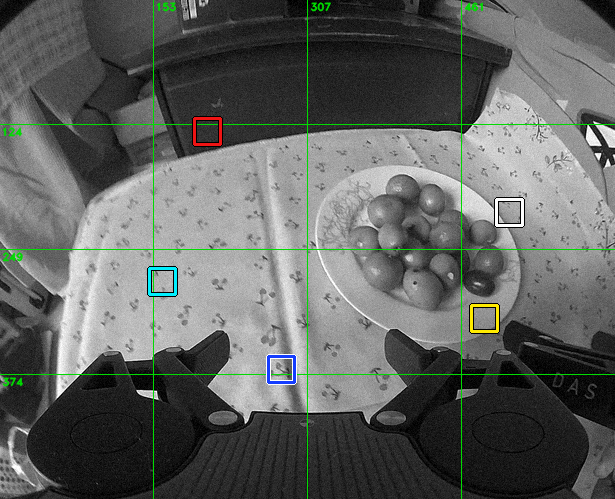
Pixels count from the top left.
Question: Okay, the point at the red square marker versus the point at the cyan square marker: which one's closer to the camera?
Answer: The point at the cyan square marker, by the look of it.

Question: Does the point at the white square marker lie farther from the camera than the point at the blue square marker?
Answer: yes

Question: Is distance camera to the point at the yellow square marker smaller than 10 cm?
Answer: no

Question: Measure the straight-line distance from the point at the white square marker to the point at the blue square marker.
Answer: Estimated: 31.7 cm.

